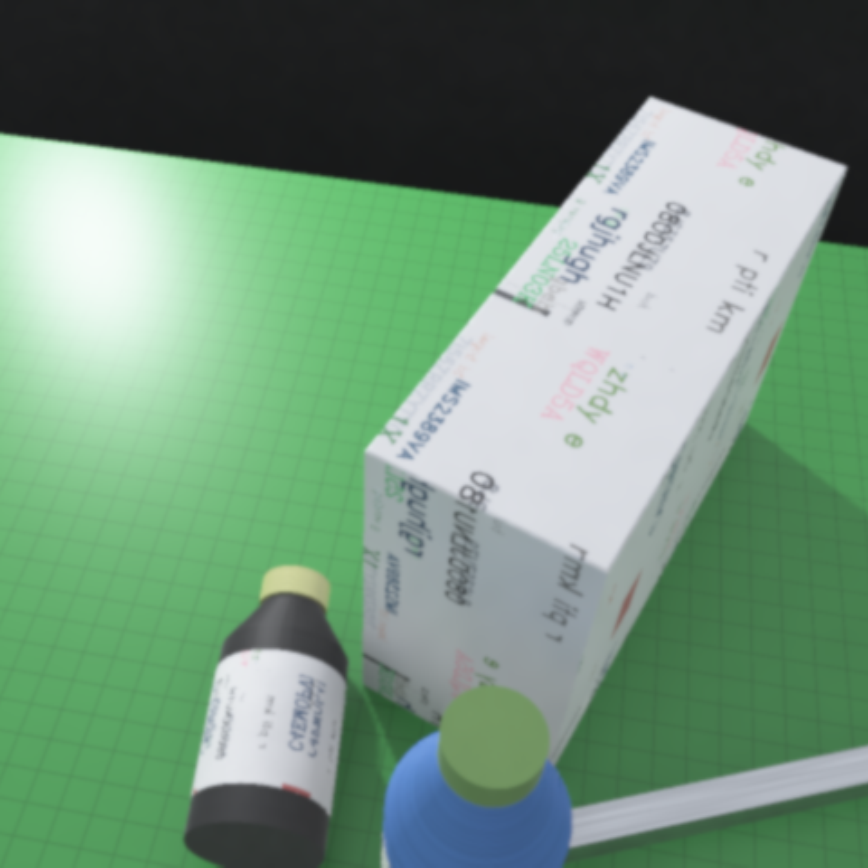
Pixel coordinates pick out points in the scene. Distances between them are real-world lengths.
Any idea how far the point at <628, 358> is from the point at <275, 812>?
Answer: Around 210 millimetres
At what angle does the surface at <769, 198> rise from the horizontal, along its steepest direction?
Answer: Around 0 deg
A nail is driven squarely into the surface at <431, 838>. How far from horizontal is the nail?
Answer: Around 24 deg
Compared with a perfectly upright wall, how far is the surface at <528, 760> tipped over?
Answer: Around 89 deg
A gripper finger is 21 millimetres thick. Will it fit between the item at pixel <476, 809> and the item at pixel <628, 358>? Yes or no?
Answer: Yes
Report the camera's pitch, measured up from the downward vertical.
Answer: Around 39 deg
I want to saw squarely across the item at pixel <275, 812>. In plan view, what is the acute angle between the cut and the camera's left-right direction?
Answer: Around 0 deg
